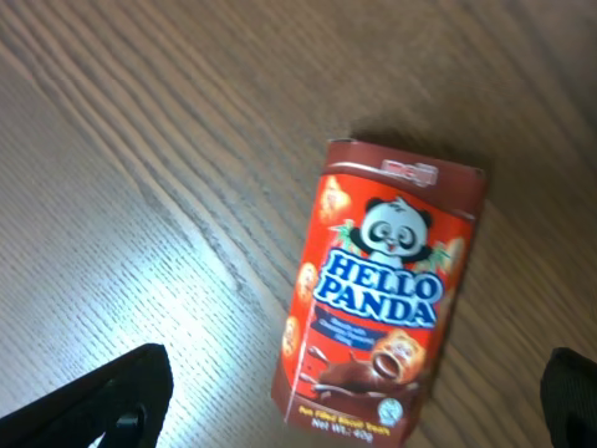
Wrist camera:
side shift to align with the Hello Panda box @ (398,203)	Right 21 mm
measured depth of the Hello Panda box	187 mm
